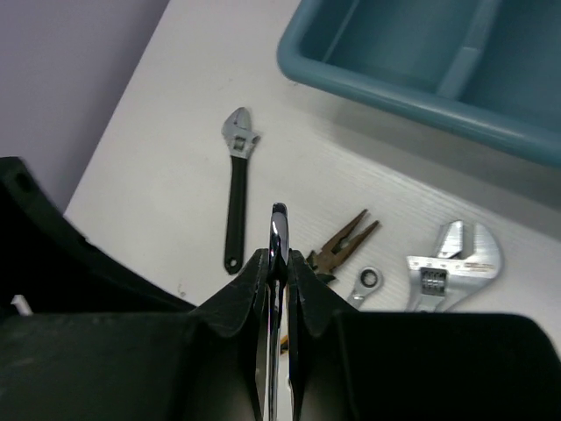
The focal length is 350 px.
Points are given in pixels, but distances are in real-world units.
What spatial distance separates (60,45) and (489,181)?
55.4cm

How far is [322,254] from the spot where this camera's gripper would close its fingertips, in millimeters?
181

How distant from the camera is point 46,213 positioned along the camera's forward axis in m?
0.124

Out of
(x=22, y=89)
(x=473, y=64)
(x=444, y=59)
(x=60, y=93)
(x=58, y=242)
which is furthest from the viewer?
(x=60, y=93)

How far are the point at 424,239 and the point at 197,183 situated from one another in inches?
10.45

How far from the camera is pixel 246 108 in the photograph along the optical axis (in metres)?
0.411

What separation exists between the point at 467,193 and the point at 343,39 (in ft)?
0.580

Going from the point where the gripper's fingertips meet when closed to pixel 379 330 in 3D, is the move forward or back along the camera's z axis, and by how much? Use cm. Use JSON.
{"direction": "back", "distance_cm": 11.7}

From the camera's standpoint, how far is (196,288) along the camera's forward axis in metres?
0.396

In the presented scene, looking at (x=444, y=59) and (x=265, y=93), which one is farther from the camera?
(x=265, y=93)

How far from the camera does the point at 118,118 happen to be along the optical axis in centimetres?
52.6

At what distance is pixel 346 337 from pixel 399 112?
229 mm

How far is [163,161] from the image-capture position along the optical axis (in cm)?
46.1

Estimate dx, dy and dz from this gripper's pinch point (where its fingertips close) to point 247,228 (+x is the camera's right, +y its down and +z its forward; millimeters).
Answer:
(-33, 0, 230)

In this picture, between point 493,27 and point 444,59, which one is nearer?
point 493,27

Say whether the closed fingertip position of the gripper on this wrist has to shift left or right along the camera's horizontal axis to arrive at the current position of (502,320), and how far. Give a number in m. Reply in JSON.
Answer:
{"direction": "right", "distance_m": 0.021}

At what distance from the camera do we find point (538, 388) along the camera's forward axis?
28 millimetres

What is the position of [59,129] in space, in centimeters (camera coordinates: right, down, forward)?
(-33.3, -12.2, 52.1)

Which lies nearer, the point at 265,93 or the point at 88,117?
the point at 265,93

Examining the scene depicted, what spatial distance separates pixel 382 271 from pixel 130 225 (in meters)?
0.338

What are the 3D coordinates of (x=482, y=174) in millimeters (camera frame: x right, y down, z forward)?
(169, -29, 282)

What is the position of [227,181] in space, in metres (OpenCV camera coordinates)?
(-0.058, -0.033, 0.404)

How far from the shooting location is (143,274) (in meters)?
0.440

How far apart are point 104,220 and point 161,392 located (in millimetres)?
521

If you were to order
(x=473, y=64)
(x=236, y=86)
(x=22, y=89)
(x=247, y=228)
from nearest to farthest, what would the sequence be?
1. (x=473, y=64)
2. (x=247, y=228)
3. (x=236, y=86)
4. (x=22, y=89)

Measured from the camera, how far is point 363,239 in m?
0.313

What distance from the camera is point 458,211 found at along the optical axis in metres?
0.286
